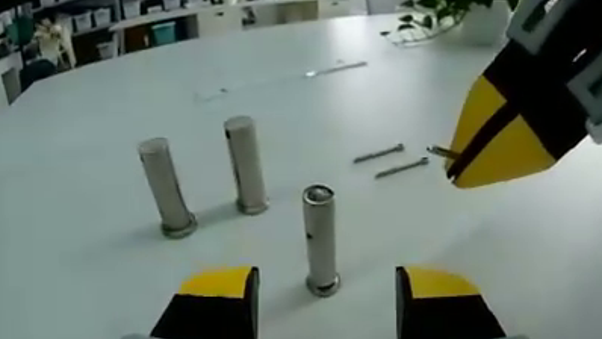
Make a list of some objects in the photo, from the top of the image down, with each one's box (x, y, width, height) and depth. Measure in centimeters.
- white storage bin: [73, 12, 21, 20], 383.3 cm
- silver metal cylinder: [224, 117, 44, 98], 18.9 cm
- silver metal cylinder: [138, 138, 59, 100], 18.7 cm
- silver metal cylinder: [303, 185, 37, 112], 13.1 cm

